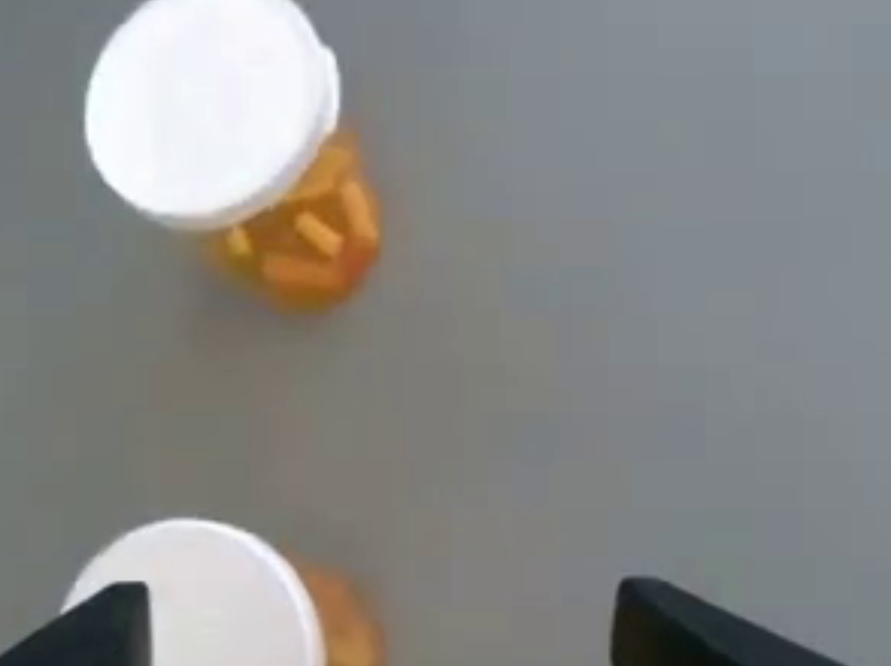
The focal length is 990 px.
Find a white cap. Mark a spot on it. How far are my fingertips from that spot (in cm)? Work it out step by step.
Where the fingertips would meet: pixel (402, 636), depth: about 10.9 cm
White cap: pixel (213, 80), depth: about 16.7 cm
Ahead = object depth - fingertip depth = 16.7 - 10.9 = 5.8 cm
Right of the fingertips: about -2.6 cm
Down from the fingertips: about -8.4 cm
Total distance = sqrt(ahead^2 + right^2 + down^2) = sqrt(5.8^2 + (-2.6)^2 + (-8.4)^2) = 10.5 cm
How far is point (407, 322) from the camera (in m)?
0.218
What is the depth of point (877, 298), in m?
0.191
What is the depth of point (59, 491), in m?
0.236
